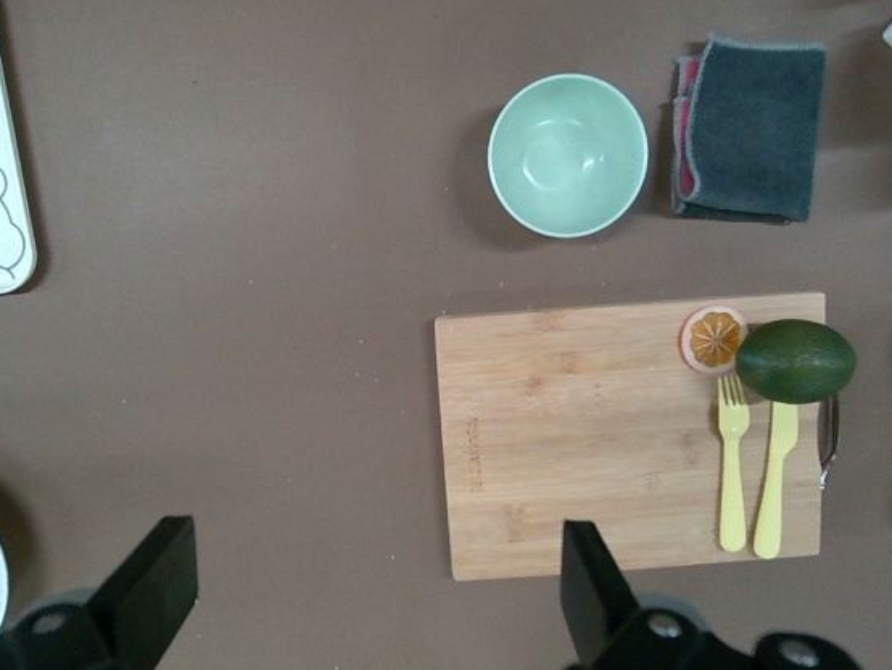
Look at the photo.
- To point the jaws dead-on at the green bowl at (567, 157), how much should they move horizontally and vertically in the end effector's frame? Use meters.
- Right: 0.129 metres / up: 0.142 metres.
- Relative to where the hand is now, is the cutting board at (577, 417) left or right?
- Right.
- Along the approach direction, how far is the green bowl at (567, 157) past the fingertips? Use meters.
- Roughly 0.358 metres.
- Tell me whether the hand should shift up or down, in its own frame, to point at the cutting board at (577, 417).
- Down.
